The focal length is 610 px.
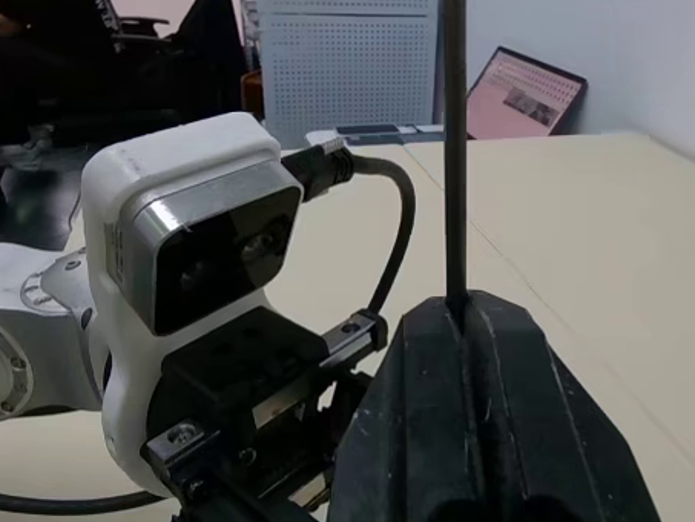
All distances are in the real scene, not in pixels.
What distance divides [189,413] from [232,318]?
28 millimetres

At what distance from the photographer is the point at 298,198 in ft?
0.489

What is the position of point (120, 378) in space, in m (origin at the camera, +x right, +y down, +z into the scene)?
(-0.059, 0.031, 0.163)

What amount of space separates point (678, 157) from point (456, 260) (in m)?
0.797

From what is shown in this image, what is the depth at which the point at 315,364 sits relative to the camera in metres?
0.168

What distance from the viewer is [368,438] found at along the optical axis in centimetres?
6.7

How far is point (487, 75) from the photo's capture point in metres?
1.166

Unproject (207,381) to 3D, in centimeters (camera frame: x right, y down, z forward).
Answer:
(-3.5, 3.0, 15.5)

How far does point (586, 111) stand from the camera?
94.8 centimetres

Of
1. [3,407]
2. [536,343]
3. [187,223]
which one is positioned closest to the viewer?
[536,343]

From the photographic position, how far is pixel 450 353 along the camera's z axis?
2.93 inches

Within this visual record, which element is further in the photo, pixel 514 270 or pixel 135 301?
pixel 514 270

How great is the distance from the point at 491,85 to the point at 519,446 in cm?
116.6

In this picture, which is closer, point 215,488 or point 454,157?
point 454,157

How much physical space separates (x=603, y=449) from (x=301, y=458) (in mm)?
125

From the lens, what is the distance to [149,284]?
13.5cm

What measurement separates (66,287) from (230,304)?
8.2 cm

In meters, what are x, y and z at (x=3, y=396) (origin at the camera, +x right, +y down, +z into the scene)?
(-0.123, 0.049, 0.227)

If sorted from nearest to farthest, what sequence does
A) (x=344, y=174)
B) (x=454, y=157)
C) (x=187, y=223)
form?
(x=454, y=157)
(x=187, y=223)
(x=344, y=174)

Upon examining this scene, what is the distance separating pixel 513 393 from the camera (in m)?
0.067

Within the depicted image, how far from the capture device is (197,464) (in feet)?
0.486

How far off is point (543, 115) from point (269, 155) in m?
0.938

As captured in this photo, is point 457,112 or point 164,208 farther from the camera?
point 164,208
